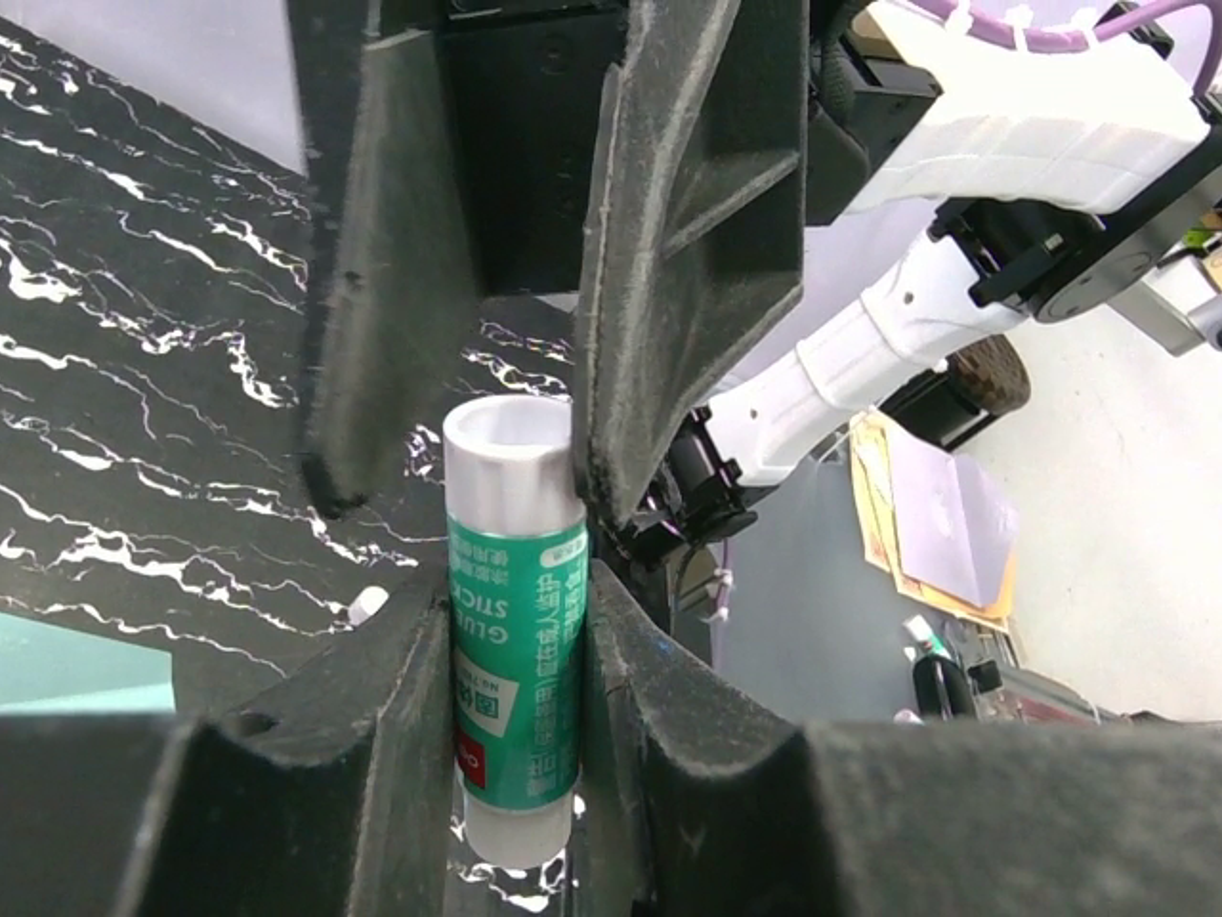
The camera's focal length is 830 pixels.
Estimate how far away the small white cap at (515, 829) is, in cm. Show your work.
Physical size ~ 1.6 cm
Opposite edges: (467, 828), (570, 832)
Apparent size = sqrt((570 - 467)**2 + (832 - 828)**2) = 103 px
Distance = focal length * physical size / apparent size = 830 * 1.6 / 103 = 12.9 cm
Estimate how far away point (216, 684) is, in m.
0.449
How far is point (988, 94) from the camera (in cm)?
29.5
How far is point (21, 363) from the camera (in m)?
0.486
